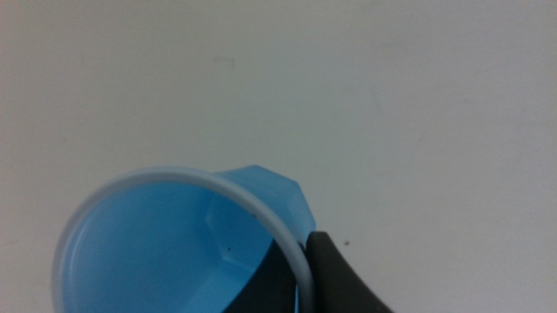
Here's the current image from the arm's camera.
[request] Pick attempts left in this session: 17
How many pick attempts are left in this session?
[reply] There are 17 pick attempts left in this session.
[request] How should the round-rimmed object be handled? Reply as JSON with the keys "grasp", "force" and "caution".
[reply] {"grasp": "pinch the wall at the rim", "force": "gentle", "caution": "keep it upright in case there is something inside"}
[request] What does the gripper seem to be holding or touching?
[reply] It looks like a black gripper part is at the rim of a blue, cup-like object, though a firm grip can't be confirmed.
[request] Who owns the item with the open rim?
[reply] Can't tell from the photo.
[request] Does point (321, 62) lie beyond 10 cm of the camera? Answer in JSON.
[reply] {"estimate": true}
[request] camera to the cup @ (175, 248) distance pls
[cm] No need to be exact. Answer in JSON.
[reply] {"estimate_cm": 17}
